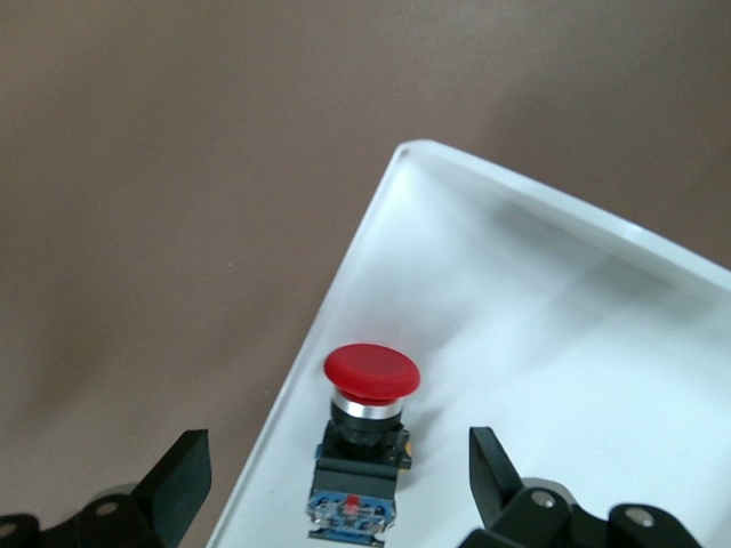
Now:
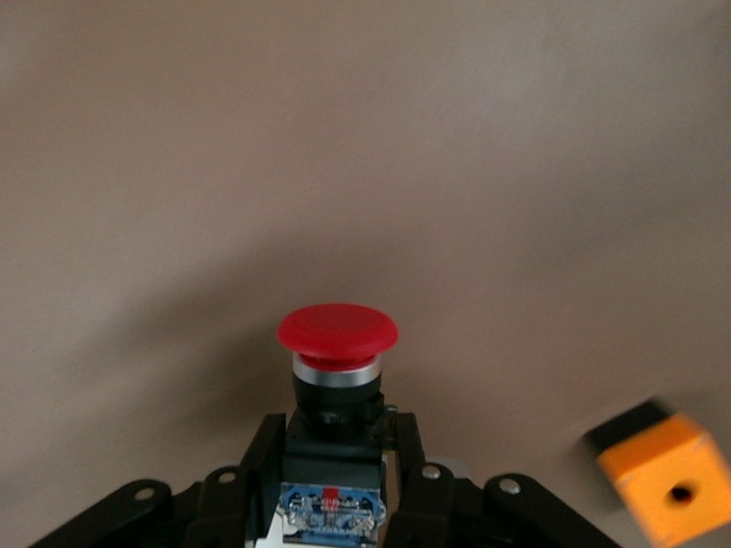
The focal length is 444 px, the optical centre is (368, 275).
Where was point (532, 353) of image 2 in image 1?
[663, 18]
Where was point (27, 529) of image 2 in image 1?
[121, 459]
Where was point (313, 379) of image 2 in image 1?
moved
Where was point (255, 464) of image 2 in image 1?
on the gripper
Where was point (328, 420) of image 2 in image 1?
moved
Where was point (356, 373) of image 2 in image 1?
moved
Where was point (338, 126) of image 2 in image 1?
out of view
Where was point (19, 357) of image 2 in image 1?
[46, 250]
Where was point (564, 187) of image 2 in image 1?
out of view
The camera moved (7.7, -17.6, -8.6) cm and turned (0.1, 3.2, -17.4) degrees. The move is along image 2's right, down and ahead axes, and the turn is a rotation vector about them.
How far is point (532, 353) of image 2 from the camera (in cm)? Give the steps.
In image 1: (663, 18)
Lens distortion: small
Corrected for the turn = (663, 18) rotated by (-0.1, -3.2, 17.4) degrees = (688, 121)
Shift in y = 121 − 353 = -232 px
Pixels from centre = 121 − 275 = -154 px
Depth = (focal length × move down − pixels from centre × move ahead) ÷ shift = (444 × (-17.6) − (-154) × (-8.6)) ÷ (-232) = (-7814.4 − 1324.4) ÷ (-232) = -9138.8 ÷ (-232) = 39.4 cm
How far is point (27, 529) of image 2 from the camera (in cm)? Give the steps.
In image 1: (121, 459)
Lens distortion: small
Corrected for the turn = (121, 459) rotated by (-0.1, -3.2, 17.4) degrees = (41, 377)
Shift in y = 377 − 529 = -152 px
Pixels from centre = 377 − 275 = 102 px
Depth = (focal length × move down − pixels from centre × move ahead) ÷ shift = (444 × (-17.6) − 102 × (-8.6)) ÷ (-152) = (-7814.4 − (-877.2)) ÷ (-152) = -6937.2 ÷ (-152) = 45.6 cm
